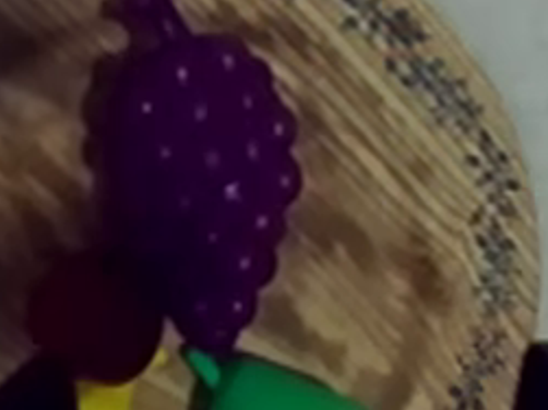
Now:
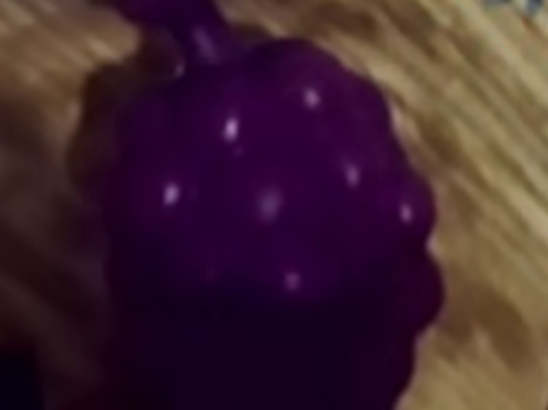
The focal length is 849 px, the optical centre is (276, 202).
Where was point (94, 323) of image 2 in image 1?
[87, 216]
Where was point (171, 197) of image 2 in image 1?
[146, 110]
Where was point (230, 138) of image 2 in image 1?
[182, 79]
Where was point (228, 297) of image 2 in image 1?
[175, 166]
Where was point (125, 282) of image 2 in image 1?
[116, 161]
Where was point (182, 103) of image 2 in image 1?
[155, 60]
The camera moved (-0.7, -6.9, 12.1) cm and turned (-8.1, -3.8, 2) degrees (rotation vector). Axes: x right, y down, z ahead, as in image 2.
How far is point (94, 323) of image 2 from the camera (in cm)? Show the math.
Match in image 1: (87, 216)
Lens distortion: small
Corrected for the turn = (87, 216) rotated by (8.1, 3.8, -2) degrees = (143, 102)
Shift in y = 102 - 323 = -221 px
Pixels from centre = 102 - 202 = -100 px
Depth = (focal length * move down - pixels from centre * move ahead) / shift = (849 * (-6.9) - (-100) * 12.1) / (-221) = (-5858.1 - (-1210)) / (-221) = -4648.1 / (-221) = 21.0 cm
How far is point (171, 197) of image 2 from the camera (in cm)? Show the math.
Match in image 1: (146, 110)
Lens distortion: small
Corrected for the turn = (146, 110) rotated by (8.1, 3.8, -2) degrees = (195, -9)
Shift in y = -9 - 197 = -206 px
Pixels from centre = -9 - 202 = -211 px
Depth = (focal length * move down - pixels from centre * move ahead) / shift = (849 * (-6.9) - (-211) * 12.1) / (-206) = (-5858.1 - (-2553.1)) / (-206) = -3305 / (-206) = 16.0 cm
